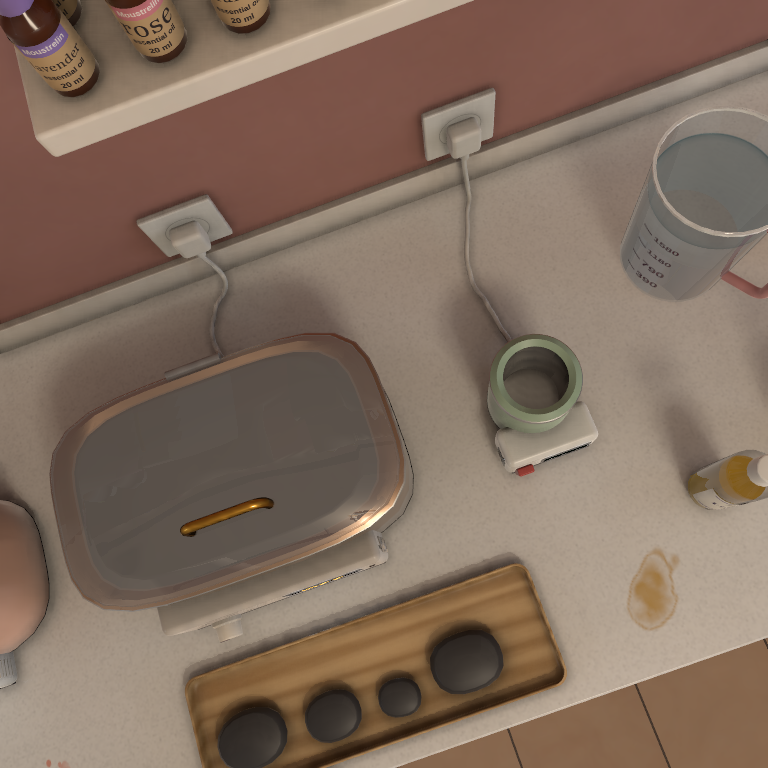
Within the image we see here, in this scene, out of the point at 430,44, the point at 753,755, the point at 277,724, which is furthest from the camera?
the point at 753,755

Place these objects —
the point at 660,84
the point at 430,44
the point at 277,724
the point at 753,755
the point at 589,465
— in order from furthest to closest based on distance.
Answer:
the point at 753,755
the point at 660,84
the point at 589,465
the point at 277,724
the point at 430,44

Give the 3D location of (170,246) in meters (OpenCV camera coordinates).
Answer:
(-0.249, -0.161, 0.818)

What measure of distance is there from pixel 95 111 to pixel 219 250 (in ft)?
1.617

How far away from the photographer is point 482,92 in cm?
75.2

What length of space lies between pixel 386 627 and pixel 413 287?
404 mm

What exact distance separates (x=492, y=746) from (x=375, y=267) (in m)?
1.192

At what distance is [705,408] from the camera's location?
797 millimetres

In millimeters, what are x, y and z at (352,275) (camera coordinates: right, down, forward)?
(-40, -138, 888)

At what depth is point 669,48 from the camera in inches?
31.46

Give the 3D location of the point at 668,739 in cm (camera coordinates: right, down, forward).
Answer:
(61.8, 77.2, 152.1)

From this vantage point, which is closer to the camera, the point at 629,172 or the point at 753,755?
the point at 629,172

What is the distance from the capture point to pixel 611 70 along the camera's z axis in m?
0.801

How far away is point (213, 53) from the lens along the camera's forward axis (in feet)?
1.226

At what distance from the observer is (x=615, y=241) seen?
2.817 feet

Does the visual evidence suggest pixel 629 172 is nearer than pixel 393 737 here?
No

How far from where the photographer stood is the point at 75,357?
903 mm

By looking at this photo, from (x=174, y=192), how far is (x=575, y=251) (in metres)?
0.475

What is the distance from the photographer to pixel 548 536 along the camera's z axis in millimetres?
782

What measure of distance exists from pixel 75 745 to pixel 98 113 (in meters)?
0.713

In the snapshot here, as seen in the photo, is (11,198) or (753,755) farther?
(753,755)

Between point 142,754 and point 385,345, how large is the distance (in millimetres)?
537

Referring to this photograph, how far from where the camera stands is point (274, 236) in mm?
875
